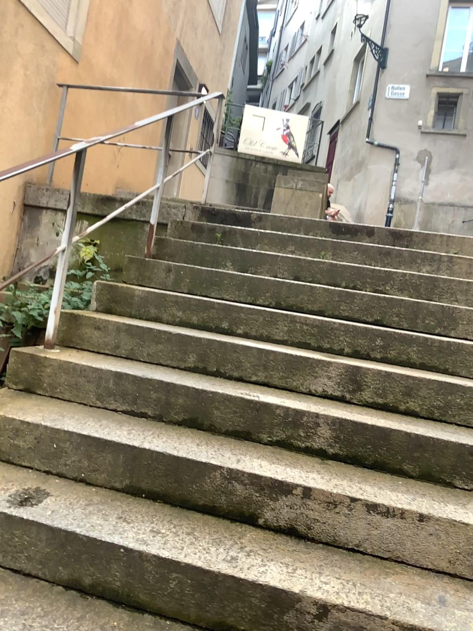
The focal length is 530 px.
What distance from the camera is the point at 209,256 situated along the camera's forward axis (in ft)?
10.9

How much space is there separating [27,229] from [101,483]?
3.05 metres

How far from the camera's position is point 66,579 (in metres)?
1.45

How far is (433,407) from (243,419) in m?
0.77

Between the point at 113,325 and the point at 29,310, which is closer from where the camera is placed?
the point at 113,325

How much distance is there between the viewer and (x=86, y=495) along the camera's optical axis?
1659 millimetres

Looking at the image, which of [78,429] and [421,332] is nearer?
[78,429]

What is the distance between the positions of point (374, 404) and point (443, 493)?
506mm

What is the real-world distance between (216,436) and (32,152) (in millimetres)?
3292

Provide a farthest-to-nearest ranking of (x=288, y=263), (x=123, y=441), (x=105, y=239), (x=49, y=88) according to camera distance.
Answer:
(x=49, y=88), (x=105, y=239), (x=288, y=263), (x=123, y=441)

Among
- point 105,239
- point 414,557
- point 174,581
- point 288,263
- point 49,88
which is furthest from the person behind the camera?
point 49,88

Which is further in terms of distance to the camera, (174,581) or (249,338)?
(249,338)

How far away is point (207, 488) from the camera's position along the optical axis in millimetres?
1688

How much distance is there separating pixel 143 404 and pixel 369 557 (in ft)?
3.22

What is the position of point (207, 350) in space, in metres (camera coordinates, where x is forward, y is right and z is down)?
(2.38, -0.13, 0.19)

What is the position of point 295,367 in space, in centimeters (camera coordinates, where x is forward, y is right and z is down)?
(229, 26, 26)

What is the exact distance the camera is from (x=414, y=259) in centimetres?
337

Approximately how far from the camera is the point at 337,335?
256 centimetres

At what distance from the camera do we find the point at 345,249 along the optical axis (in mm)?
3457

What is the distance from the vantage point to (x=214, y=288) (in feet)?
9.75

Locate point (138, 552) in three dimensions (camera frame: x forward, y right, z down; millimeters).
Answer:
(1410, -262, 654)

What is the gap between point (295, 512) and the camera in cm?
162

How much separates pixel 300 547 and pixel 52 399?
3.83ft
